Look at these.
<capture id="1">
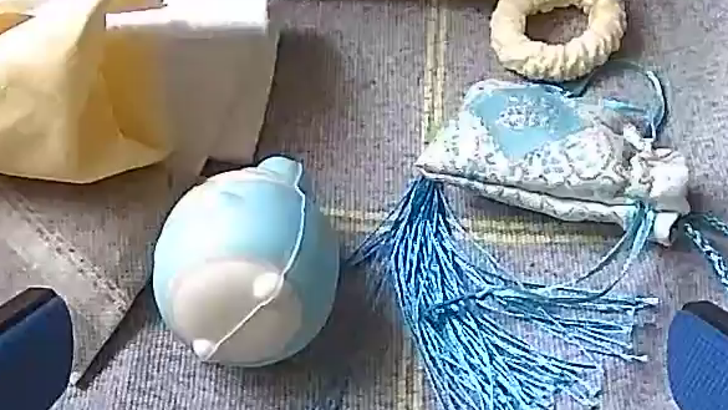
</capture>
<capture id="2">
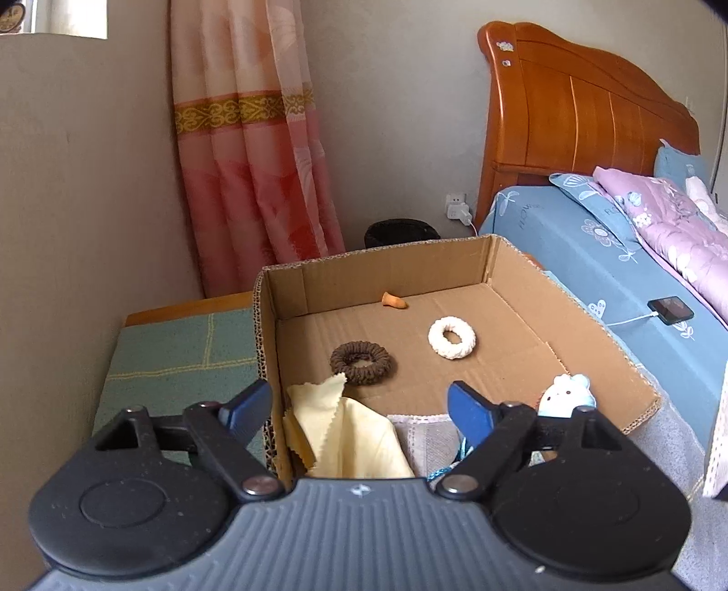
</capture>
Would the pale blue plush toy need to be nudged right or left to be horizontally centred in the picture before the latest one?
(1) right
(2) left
1
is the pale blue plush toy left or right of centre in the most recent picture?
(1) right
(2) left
1
